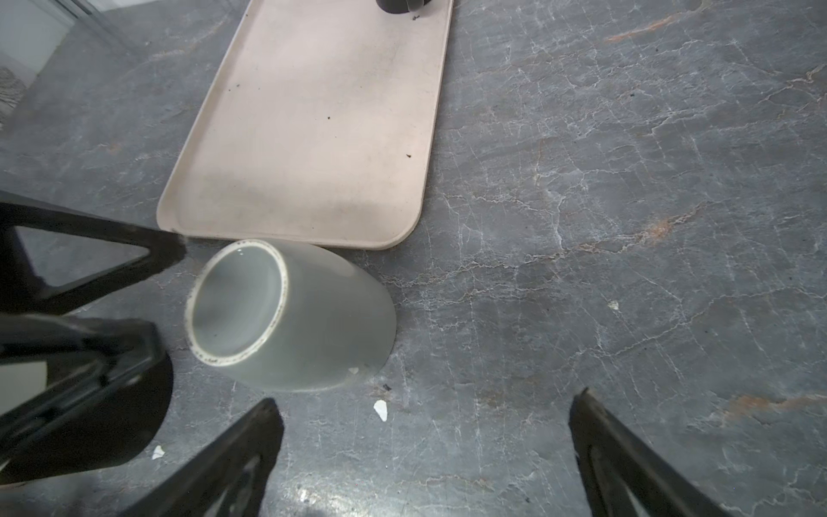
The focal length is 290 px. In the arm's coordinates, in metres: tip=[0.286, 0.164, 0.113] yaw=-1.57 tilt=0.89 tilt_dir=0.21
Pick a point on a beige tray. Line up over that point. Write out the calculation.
Beige tray: at (317, 113)
Going straight down, the gripper lands at: (462, 397)
Gap right in the picture ≈ -0.132 m
Gap up in the picture ≈ 0.244 m
Picture right, in the arm's axes = (cos(yaw), sin(yaw)) = (cos(-1.57), sin(-1.57)) = (0.001, -1.000)
Picture up, in the arm's axes = (-sin(yaw), cos(yaw)) = (1.000, 0.001)
Move = gap right × picture right + gap up × picture up = -0.132 × (0.001, -1.000) + 0.244 × (1.000, 0.001) = (0.244, 0.132) m
New position = tip + move = (0.286, 0.164) + (0.244, 0.132) = (0.530, 0.296) m
Distance to move = √(0.244² + 0.132²) = 0.277 m
Already lined up (within 0.02 m)? 0.277 ≥ 0.02, so no
